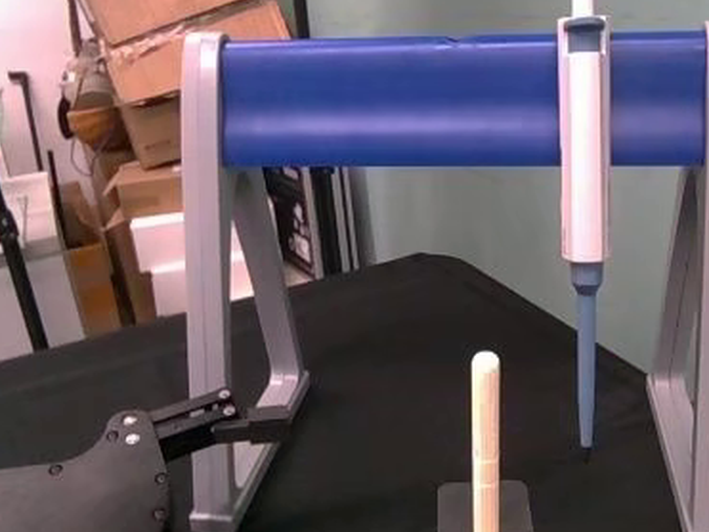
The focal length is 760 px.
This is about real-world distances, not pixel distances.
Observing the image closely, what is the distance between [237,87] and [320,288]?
0.36 m

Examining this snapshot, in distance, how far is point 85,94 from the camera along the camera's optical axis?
78.89 inches

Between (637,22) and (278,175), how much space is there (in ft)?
3.61

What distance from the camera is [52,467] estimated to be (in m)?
0.32

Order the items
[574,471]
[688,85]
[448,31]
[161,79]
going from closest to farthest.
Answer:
1. [688,85]
2. [574,471]
3. [448,31]
4. [161,79]

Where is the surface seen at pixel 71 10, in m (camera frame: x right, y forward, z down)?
(-0.676, 1.859, -0.616)

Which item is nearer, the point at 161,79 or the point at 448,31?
the point at 448,31

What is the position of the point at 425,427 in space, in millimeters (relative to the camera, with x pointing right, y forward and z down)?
(50, 532, 113)

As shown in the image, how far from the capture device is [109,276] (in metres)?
2.17

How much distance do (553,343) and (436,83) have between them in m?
0.31

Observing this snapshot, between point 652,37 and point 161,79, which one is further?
point 161,79

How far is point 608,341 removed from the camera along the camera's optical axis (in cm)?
101.4

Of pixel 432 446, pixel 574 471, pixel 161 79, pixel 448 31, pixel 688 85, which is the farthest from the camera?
pixel 161 79

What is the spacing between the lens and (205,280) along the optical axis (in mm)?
426

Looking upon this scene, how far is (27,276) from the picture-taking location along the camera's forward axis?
1090 mm

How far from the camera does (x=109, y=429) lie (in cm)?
33.9

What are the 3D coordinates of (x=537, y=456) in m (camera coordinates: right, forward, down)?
(0.121, 0.490, 0.125)

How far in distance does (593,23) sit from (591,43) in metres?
0.01

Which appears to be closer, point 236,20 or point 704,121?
point 704,121

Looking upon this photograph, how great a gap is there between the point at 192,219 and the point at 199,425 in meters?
0.12

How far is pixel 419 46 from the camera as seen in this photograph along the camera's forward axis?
390 mm

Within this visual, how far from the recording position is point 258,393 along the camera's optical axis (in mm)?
589

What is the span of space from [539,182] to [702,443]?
29.24 inches
